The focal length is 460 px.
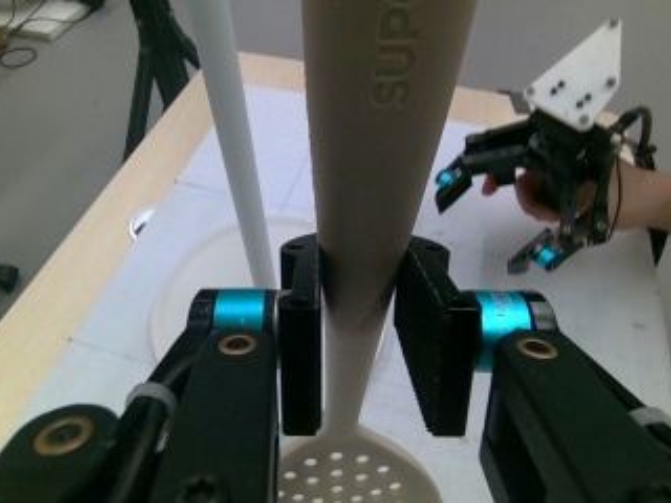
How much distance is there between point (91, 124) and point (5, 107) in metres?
0.338

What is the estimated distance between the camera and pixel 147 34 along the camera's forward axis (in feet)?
4.060

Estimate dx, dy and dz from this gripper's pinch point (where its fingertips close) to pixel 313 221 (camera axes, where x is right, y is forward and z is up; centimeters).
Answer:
(-2.8, 36.0, 3.9)

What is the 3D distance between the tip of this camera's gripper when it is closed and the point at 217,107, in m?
0.122

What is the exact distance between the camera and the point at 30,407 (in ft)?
1.155

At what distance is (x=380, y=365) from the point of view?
38.5 centimetres

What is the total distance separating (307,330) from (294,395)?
0.013 m

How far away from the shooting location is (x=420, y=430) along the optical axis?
0.355m

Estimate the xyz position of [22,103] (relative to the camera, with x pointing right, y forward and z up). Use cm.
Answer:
(-109.2, 152.9, 51.5)

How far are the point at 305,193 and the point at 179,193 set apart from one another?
0.138 metres

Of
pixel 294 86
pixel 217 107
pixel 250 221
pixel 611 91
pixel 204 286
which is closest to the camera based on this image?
pixel 217 107

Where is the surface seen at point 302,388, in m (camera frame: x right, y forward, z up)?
(-0.006, 0.079, -0.024)

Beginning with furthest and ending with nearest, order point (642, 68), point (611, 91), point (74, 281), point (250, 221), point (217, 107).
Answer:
point (642, 68), point (74, 281), point (611, 91), point (250, 221), point (217, 107)

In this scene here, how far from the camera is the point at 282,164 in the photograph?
52.3 cm

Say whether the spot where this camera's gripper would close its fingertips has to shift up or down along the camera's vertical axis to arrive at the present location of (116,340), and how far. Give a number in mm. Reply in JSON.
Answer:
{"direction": "down", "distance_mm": 71}

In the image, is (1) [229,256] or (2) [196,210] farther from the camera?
(2) [196,210]

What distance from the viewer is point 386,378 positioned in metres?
0.378

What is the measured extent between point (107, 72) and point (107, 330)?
5.226 ft

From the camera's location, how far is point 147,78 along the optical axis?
127.9cm

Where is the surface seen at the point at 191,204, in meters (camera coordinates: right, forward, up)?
(-0.154, 0.483, 0.051)

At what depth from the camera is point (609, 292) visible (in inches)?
17.10

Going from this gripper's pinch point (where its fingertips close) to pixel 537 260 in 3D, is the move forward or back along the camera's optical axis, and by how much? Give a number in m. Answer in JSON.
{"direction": "forward", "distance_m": 0.230}

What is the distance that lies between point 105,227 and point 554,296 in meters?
0.460

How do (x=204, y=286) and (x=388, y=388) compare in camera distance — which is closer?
(x=388, y=388)

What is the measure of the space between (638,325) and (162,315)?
0.423m

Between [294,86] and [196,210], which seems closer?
[196,210]

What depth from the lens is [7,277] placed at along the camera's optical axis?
1.094 m
